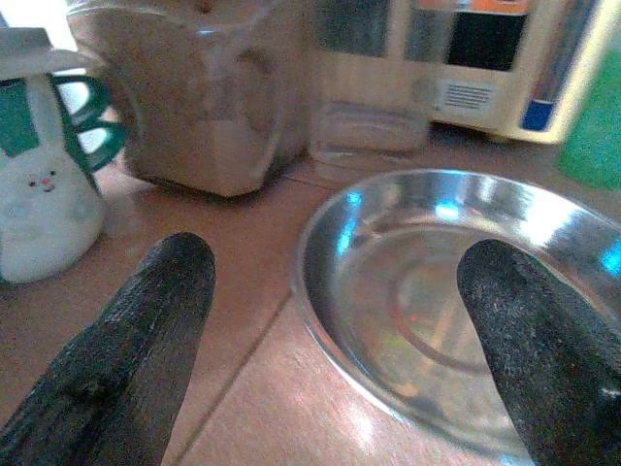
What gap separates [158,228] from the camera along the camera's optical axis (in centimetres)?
24.9

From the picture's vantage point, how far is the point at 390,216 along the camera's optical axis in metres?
0.23

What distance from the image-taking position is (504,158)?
30.0 cm

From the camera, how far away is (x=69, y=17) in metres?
0.22

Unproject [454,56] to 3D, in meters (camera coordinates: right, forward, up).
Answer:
(0.099, 0.272, 0.125)

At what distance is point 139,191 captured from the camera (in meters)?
0.28

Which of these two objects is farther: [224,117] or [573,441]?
[224,117]

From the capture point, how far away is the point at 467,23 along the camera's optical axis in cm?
25.6

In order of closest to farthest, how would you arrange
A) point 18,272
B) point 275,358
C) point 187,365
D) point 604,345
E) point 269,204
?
point 604,345 < point 187,365 < point 275,358 < point 18,272 < point 269,204

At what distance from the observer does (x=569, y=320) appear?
0.07 m

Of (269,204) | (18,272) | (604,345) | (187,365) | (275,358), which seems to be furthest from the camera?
(269,204)

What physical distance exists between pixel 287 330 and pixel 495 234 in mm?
132

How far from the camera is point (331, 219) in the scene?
0.21m

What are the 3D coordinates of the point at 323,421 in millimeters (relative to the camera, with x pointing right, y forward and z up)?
(4, 151, -72)

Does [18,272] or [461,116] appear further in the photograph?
[461,116]

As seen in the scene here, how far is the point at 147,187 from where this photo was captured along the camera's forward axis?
28.3 cm

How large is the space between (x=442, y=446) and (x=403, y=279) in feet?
0.28

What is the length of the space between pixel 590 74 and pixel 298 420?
271mm

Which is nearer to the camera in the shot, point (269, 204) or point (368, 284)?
point (368, 284)

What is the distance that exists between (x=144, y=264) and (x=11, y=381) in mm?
143

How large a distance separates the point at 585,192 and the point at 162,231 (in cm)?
28.5

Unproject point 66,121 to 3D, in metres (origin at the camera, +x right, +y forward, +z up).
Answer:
(-0.116, 0.181, 0.053)

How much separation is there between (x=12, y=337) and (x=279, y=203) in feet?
0.53
